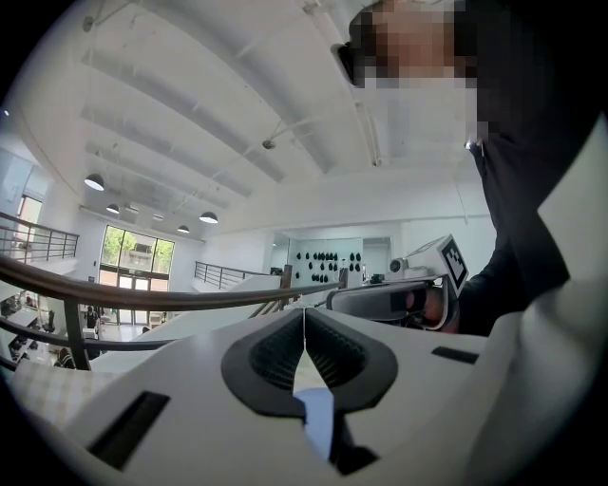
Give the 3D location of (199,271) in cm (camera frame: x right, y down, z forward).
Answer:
(-503.8, 156.5, 608.4)

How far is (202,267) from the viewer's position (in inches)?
235.44

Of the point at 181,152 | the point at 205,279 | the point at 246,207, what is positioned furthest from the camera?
the point at 205,279

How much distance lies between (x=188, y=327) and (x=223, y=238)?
4443mm

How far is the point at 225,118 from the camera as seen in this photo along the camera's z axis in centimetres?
206.7

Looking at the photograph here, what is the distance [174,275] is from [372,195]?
28.180 ft

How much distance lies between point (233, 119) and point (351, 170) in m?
2.723

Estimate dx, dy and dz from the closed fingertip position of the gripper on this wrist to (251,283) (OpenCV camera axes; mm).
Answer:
(-993, 774, 2482)

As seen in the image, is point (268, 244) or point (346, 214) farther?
point (268, 244)

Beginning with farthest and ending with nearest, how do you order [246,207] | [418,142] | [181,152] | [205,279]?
[205,279] → [246,207] → [181,152] → [418,142]

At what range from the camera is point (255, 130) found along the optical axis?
2.416 metres

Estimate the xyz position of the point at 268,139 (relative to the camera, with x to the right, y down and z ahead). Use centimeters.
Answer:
(-51.6, -151.4, 186.0)

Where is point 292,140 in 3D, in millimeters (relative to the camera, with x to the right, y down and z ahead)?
(-201, -1848, 2359)

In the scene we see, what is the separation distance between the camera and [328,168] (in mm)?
3299

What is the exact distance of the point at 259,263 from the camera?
420.9 centimetres

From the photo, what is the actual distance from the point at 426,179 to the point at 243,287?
4037 mm

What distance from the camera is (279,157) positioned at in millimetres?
3170

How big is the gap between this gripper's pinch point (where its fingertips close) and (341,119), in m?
2.936

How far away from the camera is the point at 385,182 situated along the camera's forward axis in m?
2.611

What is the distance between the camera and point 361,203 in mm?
2795

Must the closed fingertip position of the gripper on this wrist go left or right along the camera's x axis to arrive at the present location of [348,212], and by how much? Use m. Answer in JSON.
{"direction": "right", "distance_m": 0.940}

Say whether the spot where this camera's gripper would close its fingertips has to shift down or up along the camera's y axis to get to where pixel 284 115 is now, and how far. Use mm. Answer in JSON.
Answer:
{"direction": "up", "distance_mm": 2156}

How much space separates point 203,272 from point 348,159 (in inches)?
282.99

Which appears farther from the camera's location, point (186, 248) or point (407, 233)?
point (186, 248)

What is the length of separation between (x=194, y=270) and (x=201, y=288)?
1.400m

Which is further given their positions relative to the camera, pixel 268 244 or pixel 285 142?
pixel 268 244

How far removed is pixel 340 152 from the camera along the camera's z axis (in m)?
2.768
